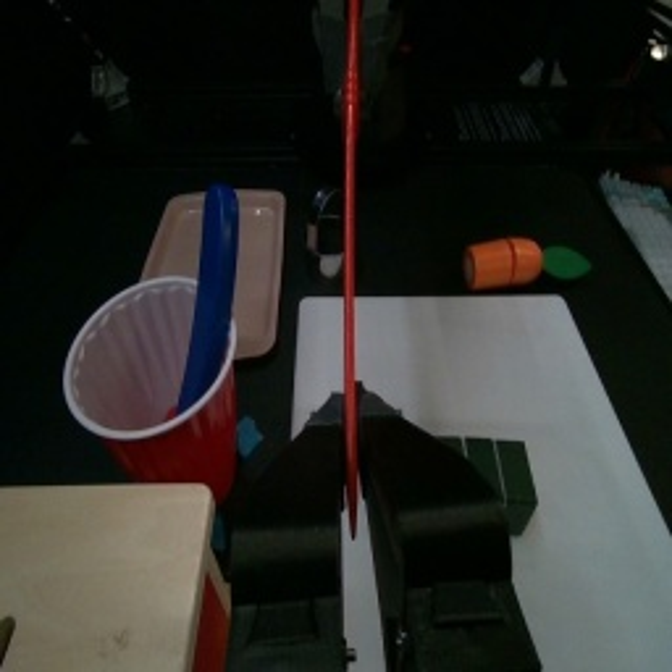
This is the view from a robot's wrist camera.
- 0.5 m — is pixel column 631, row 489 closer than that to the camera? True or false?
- true
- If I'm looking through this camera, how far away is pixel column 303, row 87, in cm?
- approximately 75.5 cm
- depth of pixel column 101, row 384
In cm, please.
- approximately 26.8 cm
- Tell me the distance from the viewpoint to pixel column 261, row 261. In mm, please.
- approximately 477 mm
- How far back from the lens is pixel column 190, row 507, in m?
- approximately 0.192 m
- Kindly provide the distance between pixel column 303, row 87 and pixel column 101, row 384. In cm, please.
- approximately 62.4 cm
